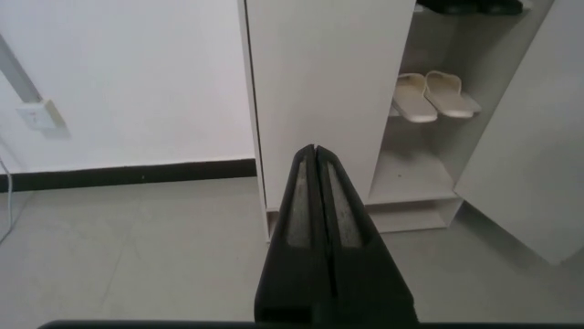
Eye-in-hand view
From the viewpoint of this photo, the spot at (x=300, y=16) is 0.484 m away.
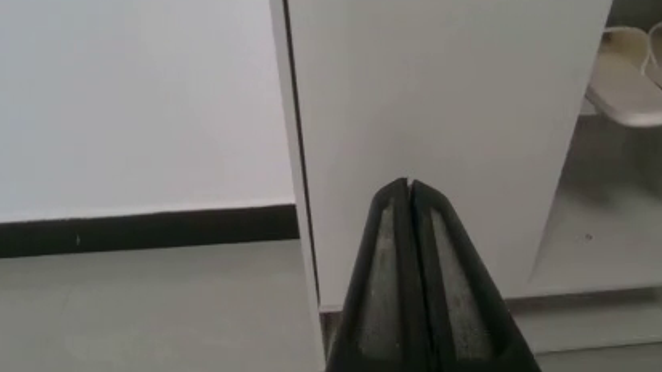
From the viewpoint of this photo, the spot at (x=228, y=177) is 0.921 m away.
